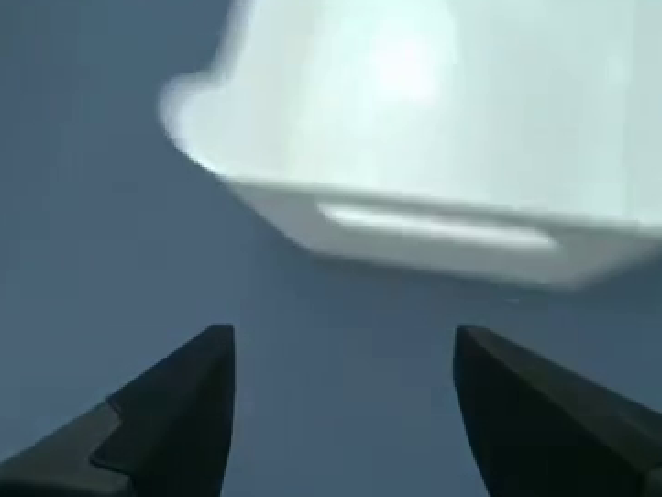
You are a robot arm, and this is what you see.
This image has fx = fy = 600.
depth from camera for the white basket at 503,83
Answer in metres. 0.231 m
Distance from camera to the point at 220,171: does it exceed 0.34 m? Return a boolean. false
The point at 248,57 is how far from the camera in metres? 0.194 m
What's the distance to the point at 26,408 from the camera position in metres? 0.212 m
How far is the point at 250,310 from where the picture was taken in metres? 0.215 m
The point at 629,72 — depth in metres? 0.227 m
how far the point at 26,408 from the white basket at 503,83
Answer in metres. 0.217 m
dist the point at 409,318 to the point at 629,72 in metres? 0.123 m
